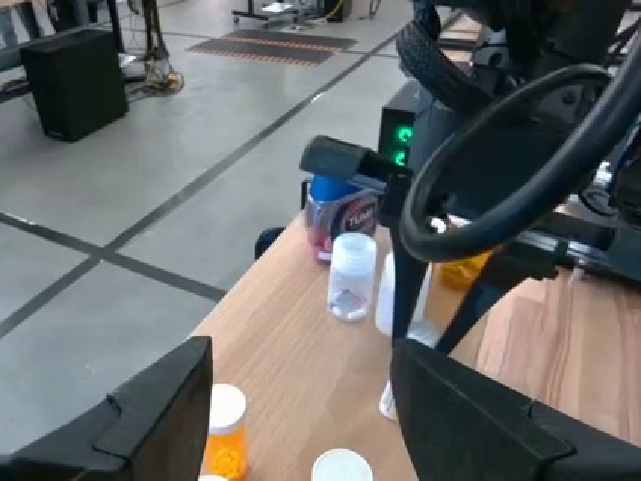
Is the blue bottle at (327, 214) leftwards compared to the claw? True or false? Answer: False
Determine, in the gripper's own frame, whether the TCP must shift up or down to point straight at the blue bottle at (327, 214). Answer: Down
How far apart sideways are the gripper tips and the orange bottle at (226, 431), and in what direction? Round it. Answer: Left 3 centimeters
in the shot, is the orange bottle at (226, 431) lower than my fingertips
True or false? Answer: True
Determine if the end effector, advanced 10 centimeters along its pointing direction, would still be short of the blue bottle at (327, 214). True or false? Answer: True
